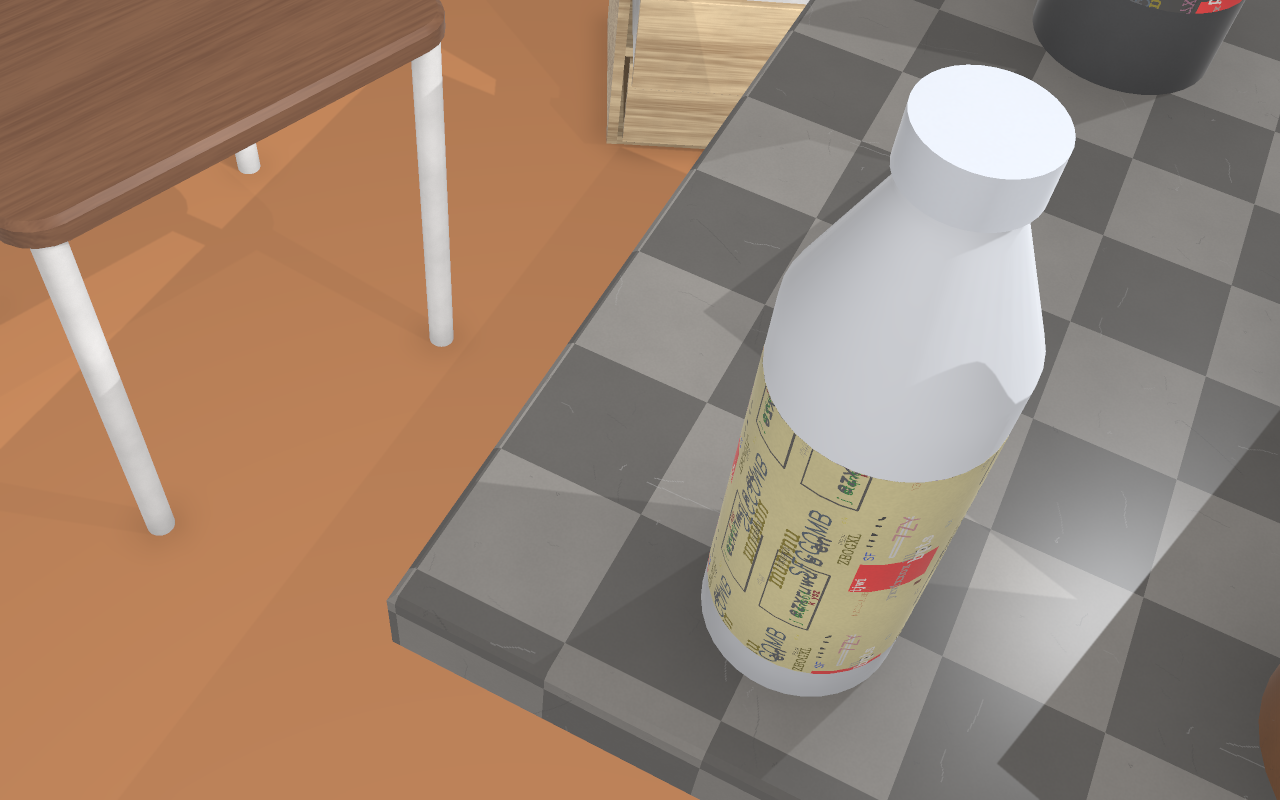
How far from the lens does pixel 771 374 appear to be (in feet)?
0.910

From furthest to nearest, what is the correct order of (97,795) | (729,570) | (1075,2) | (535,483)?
1. (97,795)
2. (1075,2)
3. (535,483)
4. (729,570)

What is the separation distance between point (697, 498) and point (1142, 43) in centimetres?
27.4

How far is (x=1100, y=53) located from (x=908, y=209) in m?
0.330

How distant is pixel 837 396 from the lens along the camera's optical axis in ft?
0.845

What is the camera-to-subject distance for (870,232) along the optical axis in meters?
0.246

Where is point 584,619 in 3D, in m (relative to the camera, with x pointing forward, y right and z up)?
(0.365, -0.016, -0.062)

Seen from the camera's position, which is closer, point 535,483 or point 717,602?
point 717,602

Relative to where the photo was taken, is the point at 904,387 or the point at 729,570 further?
the point at 729,570

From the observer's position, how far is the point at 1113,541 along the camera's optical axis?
0.396 m

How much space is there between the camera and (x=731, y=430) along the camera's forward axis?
1.341ft

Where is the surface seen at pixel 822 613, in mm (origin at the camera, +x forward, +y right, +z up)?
(318, 45, -53)

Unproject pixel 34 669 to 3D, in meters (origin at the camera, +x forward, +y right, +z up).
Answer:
(1.244, -0.583, -0.259)

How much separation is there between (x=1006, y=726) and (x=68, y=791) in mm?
1065

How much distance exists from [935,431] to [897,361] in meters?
0.018

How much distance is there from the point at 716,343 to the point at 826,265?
0.173 meters

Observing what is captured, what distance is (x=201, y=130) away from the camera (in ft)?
3.443

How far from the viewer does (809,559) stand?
30.2cm

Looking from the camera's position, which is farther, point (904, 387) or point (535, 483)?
point (535, 483)

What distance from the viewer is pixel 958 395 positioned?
25.2cm

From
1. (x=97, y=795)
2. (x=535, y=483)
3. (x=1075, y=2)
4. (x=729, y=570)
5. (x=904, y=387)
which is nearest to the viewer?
(x=904, y=387)

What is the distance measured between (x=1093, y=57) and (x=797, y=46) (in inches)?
4.70

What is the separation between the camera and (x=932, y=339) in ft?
0.804
